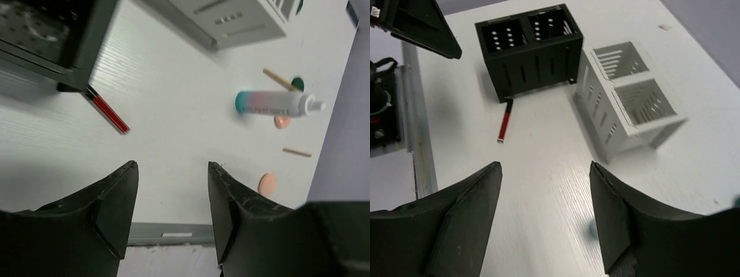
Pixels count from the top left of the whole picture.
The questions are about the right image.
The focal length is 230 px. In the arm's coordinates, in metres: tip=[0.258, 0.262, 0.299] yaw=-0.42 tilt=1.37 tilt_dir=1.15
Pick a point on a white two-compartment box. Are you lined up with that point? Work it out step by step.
White two-compartment box: at (628, 97)
Where the gripper would land if lowered vertically: (548, 224)
Error right in the image ≈ 0.140 m
Error up in the image ≈ 0.207 m
Image right, in the arm's axes = (cos(yaw), sin(yaw)) = (cos(-0.42), sin(-0.42)) = (0.913, -0.408)
Image up, in the arm's axes = (-sin(yaw), cos(yaw)) = (0.408, 0.913)
Move = error right × image right + error up × image up = 0.140 × (0.913, -0.408) + 0.207 × (0.408, 0.913) = (0.212, 0.132) m
Target = tip + move = (0.258, 0.262) + (0.212, 0.132) = (0.470, 0.394) m
Length of the move = √(0.212² + 0.132²) = 0.250 m
Lined up (within 0.02 m)? 0.250 ≥ 0.02, so no
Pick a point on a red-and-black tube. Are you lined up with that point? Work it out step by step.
Red-and-black tube: at (504, 125)
Where the gripper would land if lowered vertically: (548, 224)
Error right in the image ≈ -0.098 m
Error up in the image ≈ 0.198 m
Image right, in the arm's axes = (cos(yaw), sin(yaw)) = (cos(-0.42), sin(-0.42)) = (0.913, -0.408)
Image up, in the arm's axes = (-sin(yaw), cos(yaw)) = (0.408, 0.913)
Move = error right × image right + error up × image up = -0.098 × (0.913, -0.408) + 0.198 × (0.408, 0.913) = (-0.009, 0.221) m
Target = tip + move = (0.258, 0.262) + (-0.009, 0.221) = (0.249, 0.483) m
Length of the move = √((-0.009)² + 0.221²) = 0.221 m
Lined up (within 0.02 m)? 0.221 ≥ 0.02, so no
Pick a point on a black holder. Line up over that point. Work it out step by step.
Black holder: at (529, 49)
Where the gripper would land if lowered vertically: (548, 224)
Error right in the image ≈ -0.041 m
Error up in the image ≈ 0.280 m
Image right, in the arm's axes = (cos(yaw), sin(yaw)) = (cos(-0.42), sin(-0.42)) = (0.913, -0.408)
Image up, in the arm's axes = (-sin(yaw), cos(yaw)) = (0.408, 0.913)
Move = error right × image right + error up × image up = -0.041 × (0.913, -0.408) + 0.280 × (0.408, 0.913) = (0.077, 0.272) m
Target = tip + move = (0.258, 0.262) + (0.077, 0.272) = (0.335, 0.534) m
Length of the move = √(0.077² + 0.272²) = 0.283 m
Lined up before the move (within 0.02 m)? 0.283 ≥ 0.02, so no
